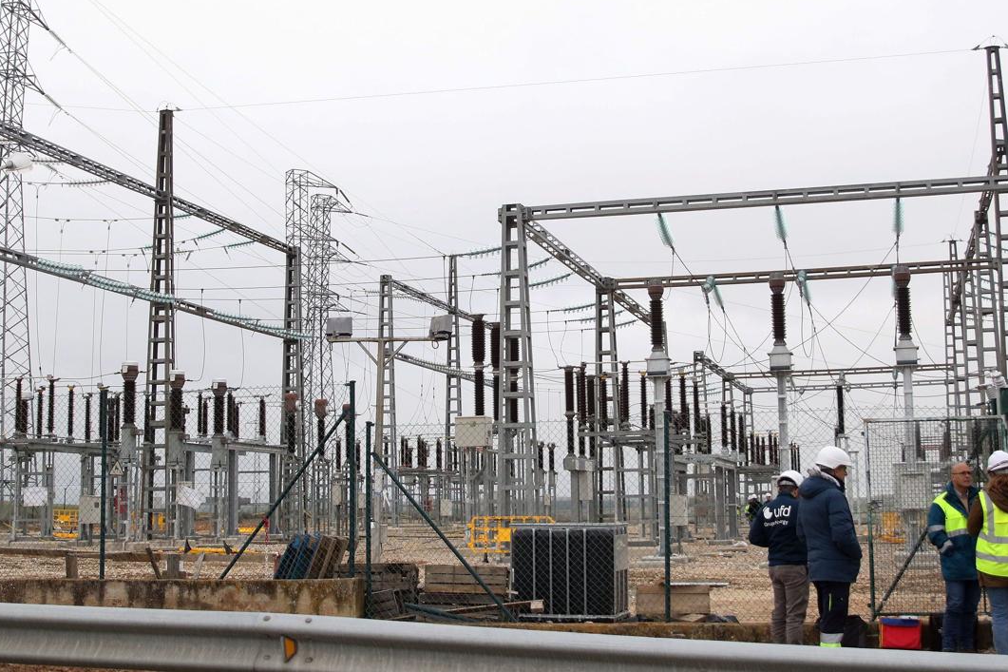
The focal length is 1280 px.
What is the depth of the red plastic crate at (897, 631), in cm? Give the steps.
Opposite edges: (878, 633), (922, 633)
Physical size ~ 30.4 cm
Apparent size = 922 - 878 = 44 px
Distance from the camera = focal length * physical size / apparent size = 1280 * 30.4 / 44 = 884.4 cm
